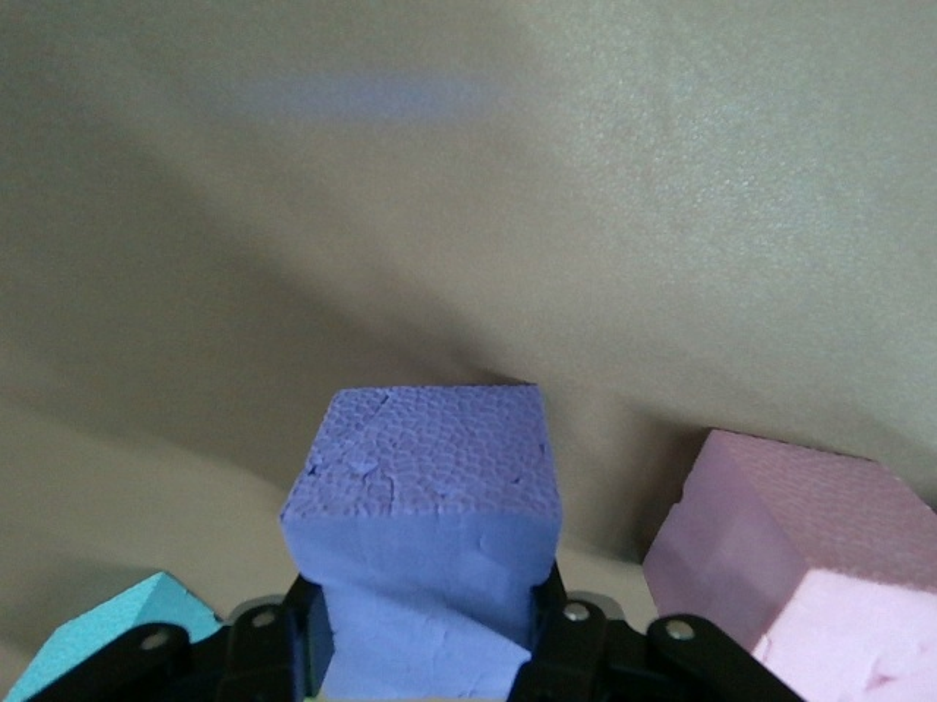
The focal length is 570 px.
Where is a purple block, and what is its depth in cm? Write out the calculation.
Pixel: (425, 500)
Edges: (287, 541), (557, 541)
Size in pixels = 557 - 287 = 270 px
True size ≈ 5.8 cm
Depth = focal length · true size / size in pixels = 570 · 5.8 / 270 = 12.2 cm
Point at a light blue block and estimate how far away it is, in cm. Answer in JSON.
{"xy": [161, 598], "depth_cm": 20.0}
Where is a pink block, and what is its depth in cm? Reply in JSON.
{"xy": [798, 547], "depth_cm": 13.3}
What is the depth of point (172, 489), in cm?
18.8
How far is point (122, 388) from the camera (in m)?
0.171
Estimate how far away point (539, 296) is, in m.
0.159
